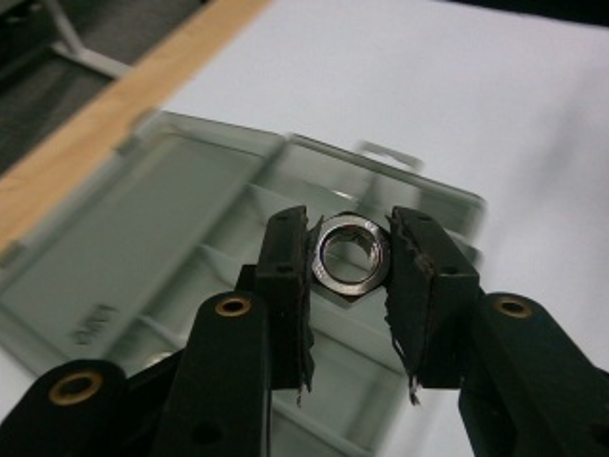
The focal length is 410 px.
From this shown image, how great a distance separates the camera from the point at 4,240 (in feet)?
1.081

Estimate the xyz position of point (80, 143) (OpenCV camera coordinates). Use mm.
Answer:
(-209, -79, 387)

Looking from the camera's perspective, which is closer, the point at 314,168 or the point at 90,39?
the point at 314,168

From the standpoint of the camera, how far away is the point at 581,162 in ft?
0.932

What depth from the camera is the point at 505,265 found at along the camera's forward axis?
0.811 ft

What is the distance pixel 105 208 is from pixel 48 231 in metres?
0.042

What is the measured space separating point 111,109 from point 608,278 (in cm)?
43.2

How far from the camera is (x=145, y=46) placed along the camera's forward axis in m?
1.621

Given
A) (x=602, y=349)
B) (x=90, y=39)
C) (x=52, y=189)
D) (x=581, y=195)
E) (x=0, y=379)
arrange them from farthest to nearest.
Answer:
1. (x=90, y=39)
2. (x=52, y=189)
3. (x=581, y=195)
4. (x=0, y=379)
5. (x=602, y=349)

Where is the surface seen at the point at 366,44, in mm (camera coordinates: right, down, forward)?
(58, -173, 387)

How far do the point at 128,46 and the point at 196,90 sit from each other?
4.960 ft

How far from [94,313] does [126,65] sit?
5.001 feet

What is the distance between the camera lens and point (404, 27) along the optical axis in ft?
1.299

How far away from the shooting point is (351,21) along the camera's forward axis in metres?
0.412

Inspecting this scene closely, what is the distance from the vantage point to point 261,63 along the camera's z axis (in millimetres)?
389

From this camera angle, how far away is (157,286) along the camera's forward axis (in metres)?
0.259

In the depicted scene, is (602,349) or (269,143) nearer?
(602,349)

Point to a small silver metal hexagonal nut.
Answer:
[349, 258]
